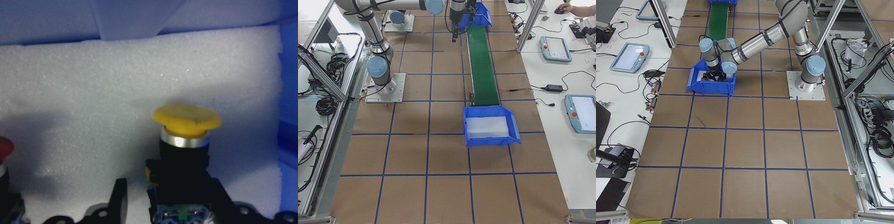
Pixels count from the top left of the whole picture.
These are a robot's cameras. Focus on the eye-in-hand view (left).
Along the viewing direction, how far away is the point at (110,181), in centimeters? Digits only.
14.4
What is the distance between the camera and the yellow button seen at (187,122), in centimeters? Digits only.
11.4
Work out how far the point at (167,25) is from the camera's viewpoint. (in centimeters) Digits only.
11.5
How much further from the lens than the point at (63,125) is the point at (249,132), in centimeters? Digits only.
2.2
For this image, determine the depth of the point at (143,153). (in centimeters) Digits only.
14.4
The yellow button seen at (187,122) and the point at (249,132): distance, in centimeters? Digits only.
6.6
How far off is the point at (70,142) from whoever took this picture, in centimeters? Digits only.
13.5
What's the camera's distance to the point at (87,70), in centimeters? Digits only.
13.0
